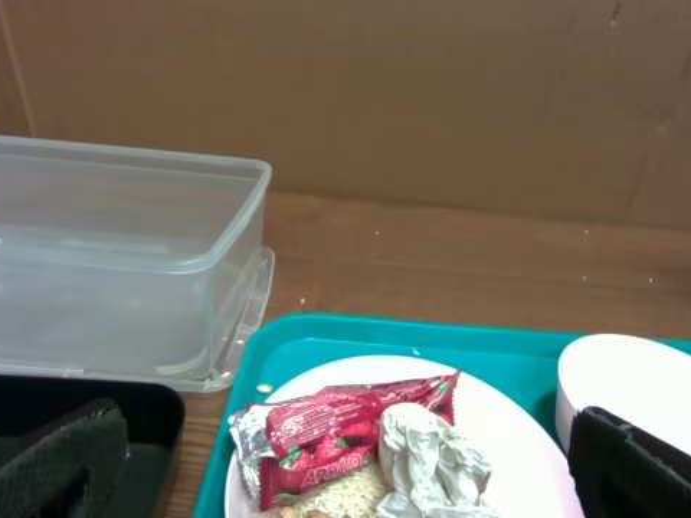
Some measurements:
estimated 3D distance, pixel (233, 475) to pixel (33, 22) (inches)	22.2
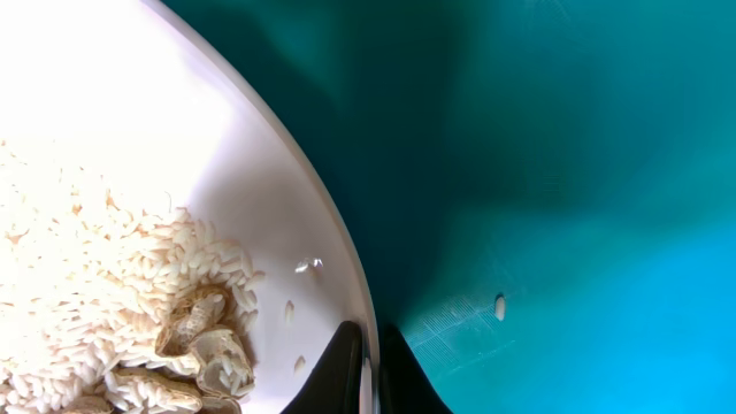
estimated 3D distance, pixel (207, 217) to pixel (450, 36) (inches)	2.5
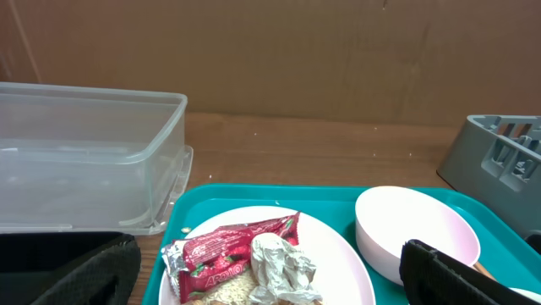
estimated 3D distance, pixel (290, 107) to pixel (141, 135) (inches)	12.4
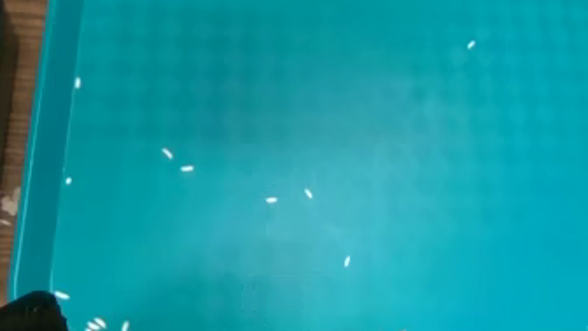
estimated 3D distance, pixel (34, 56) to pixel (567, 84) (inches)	12.3
